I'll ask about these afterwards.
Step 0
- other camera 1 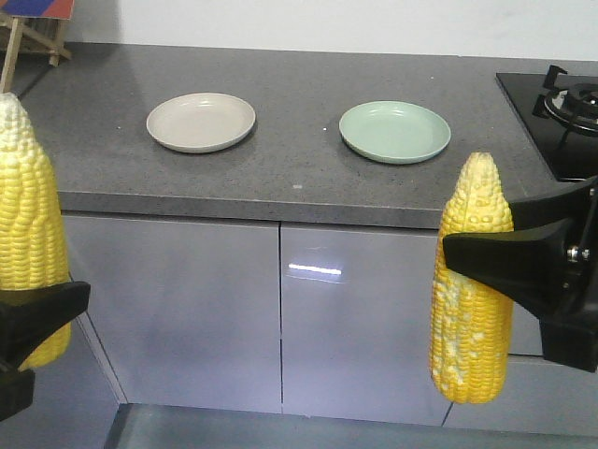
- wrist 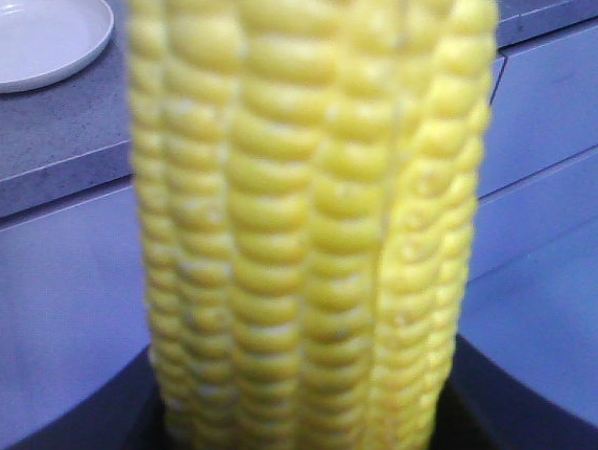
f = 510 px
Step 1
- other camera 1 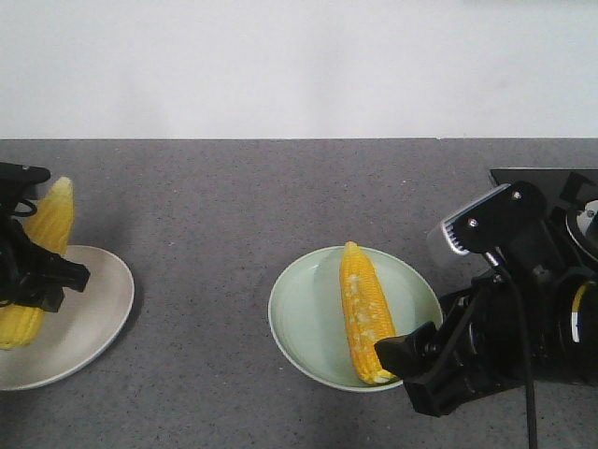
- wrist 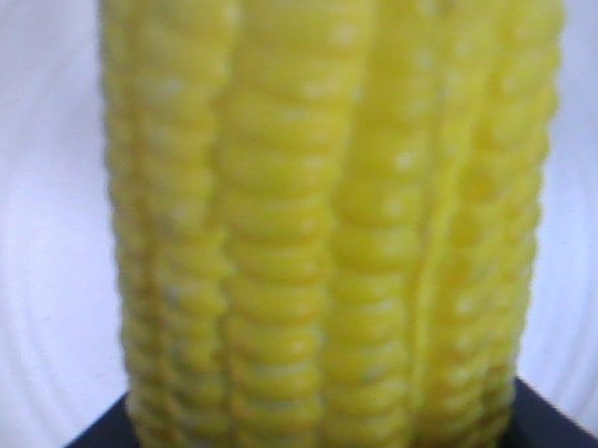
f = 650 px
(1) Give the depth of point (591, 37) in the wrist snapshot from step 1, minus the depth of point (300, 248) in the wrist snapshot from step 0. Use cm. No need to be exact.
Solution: 9 centimeters
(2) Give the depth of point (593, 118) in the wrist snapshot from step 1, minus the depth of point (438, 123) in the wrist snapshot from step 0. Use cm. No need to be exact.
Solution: 9 centimeters
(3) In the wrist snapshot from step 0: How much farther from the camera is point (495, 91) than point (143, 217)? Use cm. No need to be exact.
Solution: About 69 centimeters
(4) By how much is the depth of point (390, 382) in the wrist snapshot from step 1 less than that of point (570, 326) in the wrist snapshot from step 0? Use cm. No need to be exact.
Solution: 121 centimeters
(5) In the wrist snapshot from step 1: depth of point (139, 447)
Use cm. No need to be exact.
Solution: About 8 centimeters
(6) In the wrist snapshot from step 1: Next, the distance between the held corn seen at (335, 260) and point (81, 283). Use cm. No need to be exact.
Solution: About 13 centimeters
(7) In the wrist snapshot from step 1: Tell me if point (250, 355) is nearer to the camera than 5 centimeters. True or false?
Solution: False
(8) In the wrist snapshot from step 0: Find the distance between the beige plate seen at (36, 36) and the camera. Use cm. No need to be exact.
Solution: About 58 centimeters
